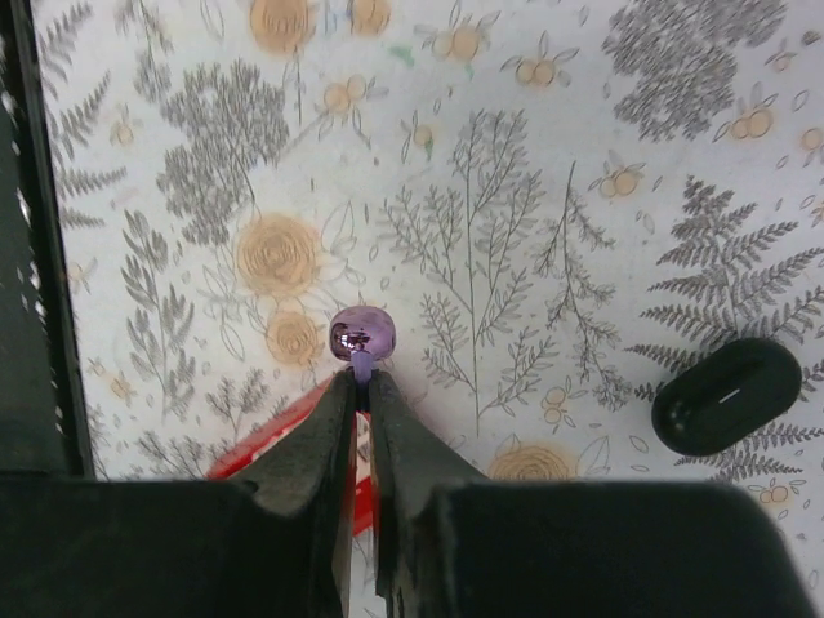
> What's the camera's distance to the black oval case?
24.5 centimetres.
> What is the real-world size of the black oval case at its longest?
6.7 centimetres.
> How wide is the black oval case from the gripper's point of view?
3.7 centimetres.
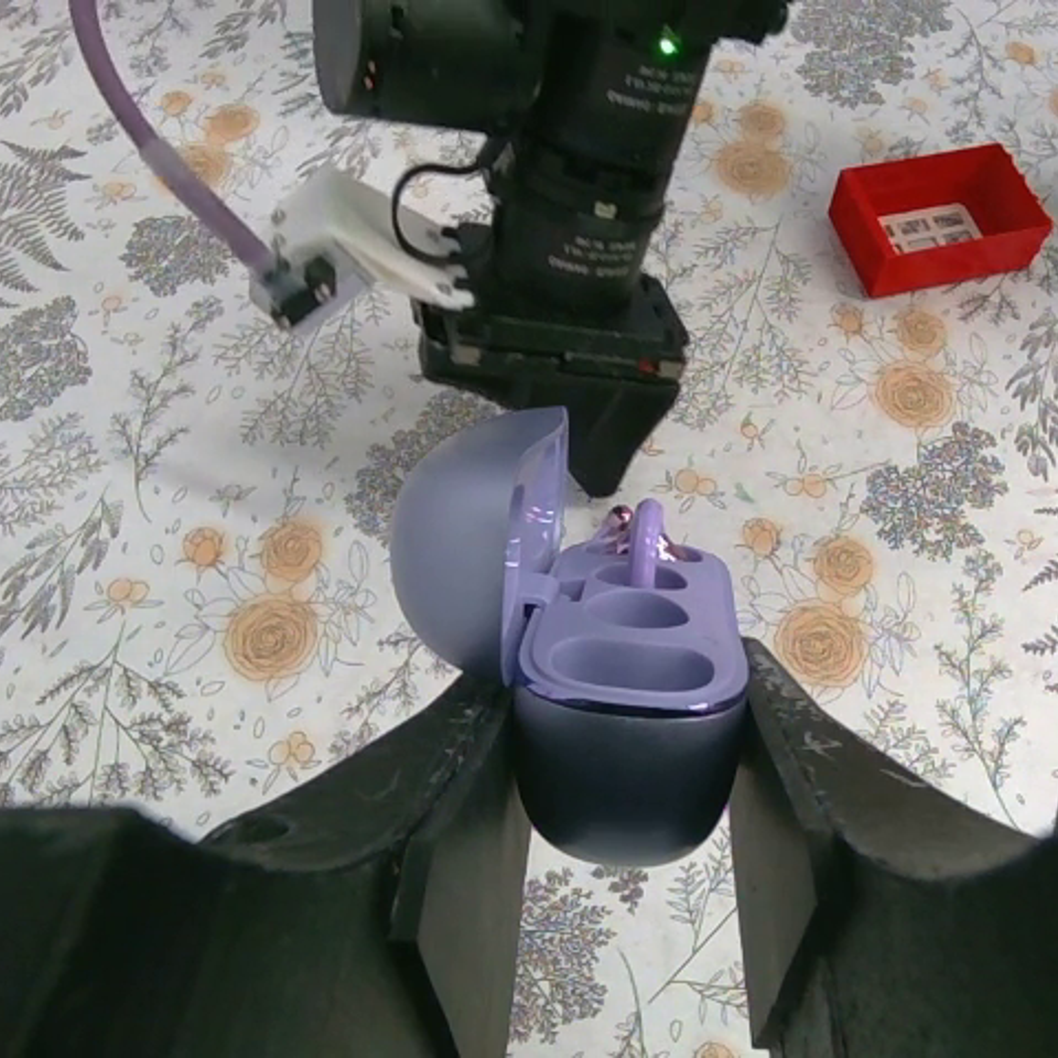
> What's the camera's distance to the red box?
52.9 centimetres.
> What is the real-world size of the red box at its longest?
10.9 centimetres.
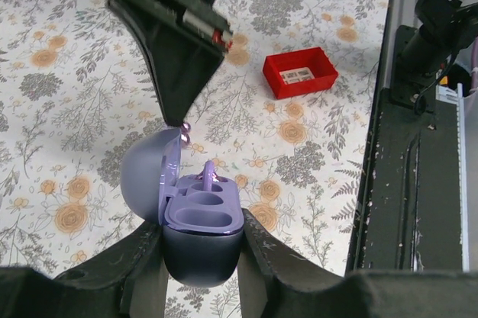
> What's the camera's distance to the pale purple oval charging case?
11.0 centimetres.
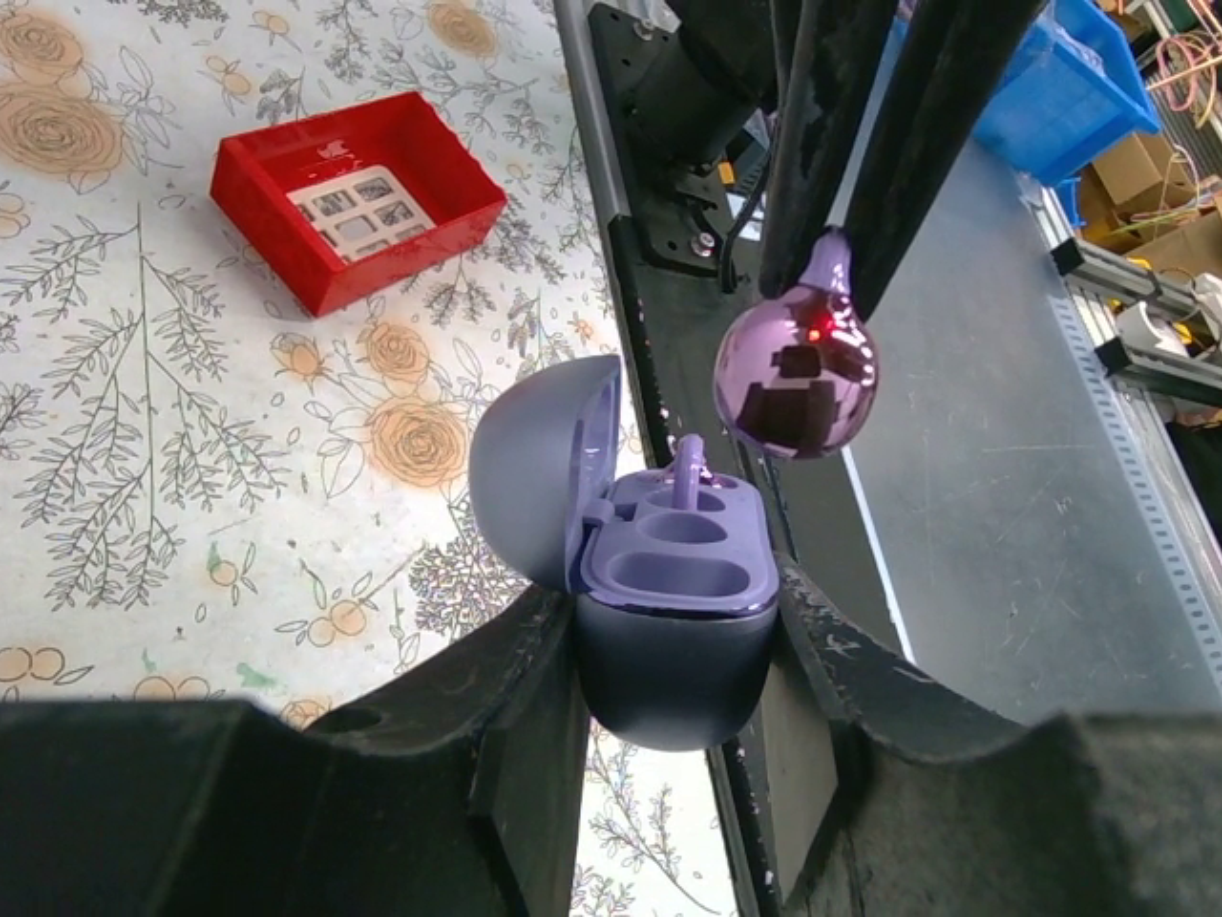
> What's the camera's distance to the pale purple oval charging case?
11.0 centimetres.
